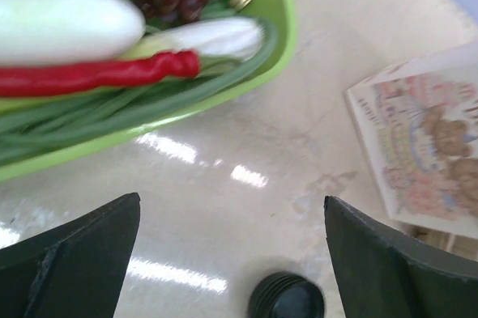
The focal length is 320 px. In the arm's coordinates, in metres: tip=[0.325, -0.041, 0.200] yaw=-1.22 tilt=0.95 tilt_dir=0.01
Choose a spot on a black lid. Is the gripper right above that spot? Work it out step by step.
Black lid: at (287, 303)
Going straight down, the gripper lands at: (156, 178)
Offset right in the image ≈ 0.142 m
Offset up in the image ≈ -0.142 m
Image right, in the arm's axes = (cos(yaw), sin(yaw)) = (cos(-1.22), sin(-1.22)) = (0.344, -0.939)
Image up, in the arm's axes = (-sin(yaw), cos(yaw)) = (0.939, 0.344)
Move = offset right × image right + offset up × image up = 0.142 × (0.344, -0.939) + (-0.142) × (0.939, 0.344) = (-0.084, -0.182) m
Target = tip + move = (0.325, -0.041) + (-0.084, -0.182) = (0.241, -0.223) m
Length of the move = √((-0.084)² + (-0.182)²) = 0.200 m
Lined up (within 0.02 m)? 0.200 ≥ 0.02, so no
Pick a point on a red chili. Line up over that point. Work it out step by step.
Red chili: at (78, 78)
Going straight down, the gripper lands at: (156, 178)
Offset right in the image ≈ -0.070 m
Offset up in the image ≈ 0.078 m
Image right, in the arm's axes = (cos(yaw), sin(yaw)) = (cos(-1.22), sin(-1.22)) = (0.344, -0.939)
Image up, in the arm's axes = (-sin(yaw), cos(yaw)) = (0.939, 0.344)
Move = offset right × image right + offset up × image up = -0.070 × (0.344, -0.939) + 0.078 × (0.939, 0.344) = (0.049, 0.093) m
Target = tip + move = (0.325, -0.041) + (0.049, 0.093) = (0.374, 0.052) m
Length of the move = √(0.049² + 0.093²) = 0.105 m
Lined up to begin with (within 0.02 m)? 0.105 ≥ 0.02, so no
